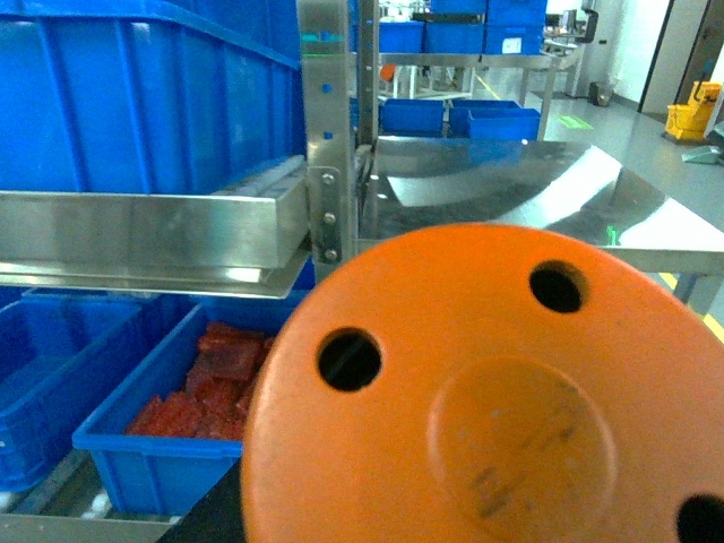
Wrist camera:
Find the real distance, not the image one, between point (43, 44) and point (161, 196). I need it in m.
0.144 m
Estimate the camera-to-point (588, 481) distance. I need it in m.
0.061 m
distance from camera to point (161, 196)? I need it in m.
0.413 m
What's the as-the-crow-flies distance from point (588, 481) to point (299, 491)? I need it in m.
0.039 m
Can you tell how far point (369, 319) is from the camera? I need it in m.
0.077 m
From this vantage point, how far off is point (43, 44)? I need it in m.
0.372 m
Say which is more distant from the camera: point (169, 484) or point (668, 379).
point (169, 484)
